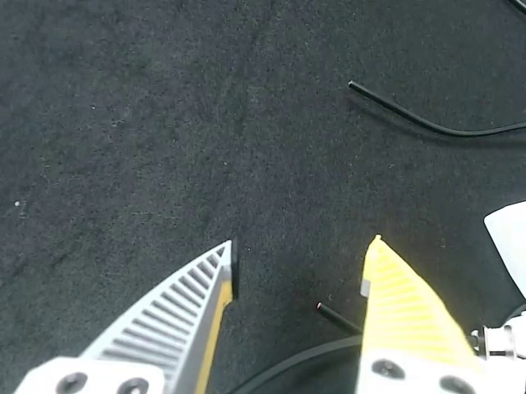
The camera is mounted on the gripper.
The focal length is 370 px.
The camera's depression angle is 70°.
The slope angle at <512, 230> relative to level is 57°.
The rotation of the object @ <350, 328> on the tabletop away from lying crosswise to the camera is 33°.
